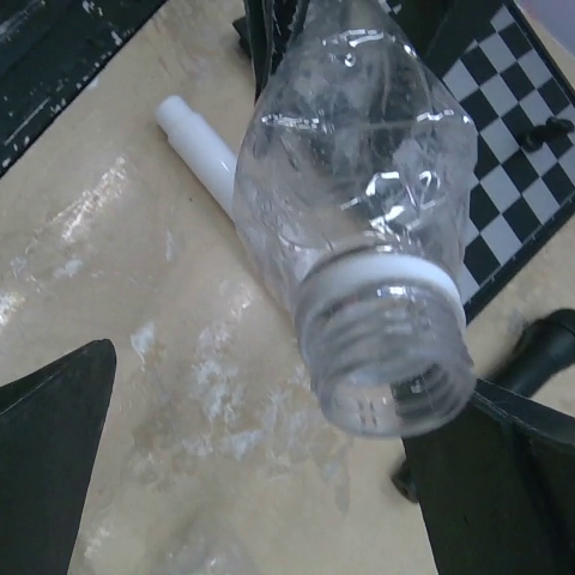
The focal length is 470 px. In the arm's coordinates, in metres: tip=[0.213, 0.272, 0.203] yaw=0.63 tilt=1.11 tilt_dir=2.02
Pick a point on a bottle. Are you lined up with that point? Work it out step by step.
Bottle: at (346, 203)
Spot straight below the gripper: (249, 351)
Error right in the picture: about -0.002 m
Error up in the picture: about 0.024 m
Picture right, in the arm's axes = (cos(yaw), sin(yaw)) = (cos(0.63), sin(0.63)) = (0.808, 0.589)
Picture up, in the arm's axes = (-sin(yaw), cos(yaw)) = (-0.589, 0.808)
Move = error right * picture right + error up * picture up = -0.002 * (0.808, 0.589) + 0.024 * (-0.589, 0.808) = (-0.016, 0.018) m
Goal = tip + move = (0.213, 0.272) + (-0.016, 0.018) = (0.197, 0.290) m
Distance to move = sqrt((-0.016)^2 + 0.018^2) = 0.024 m
Lined up (within 0.02 m)? 0.024 >= 0.02, so no
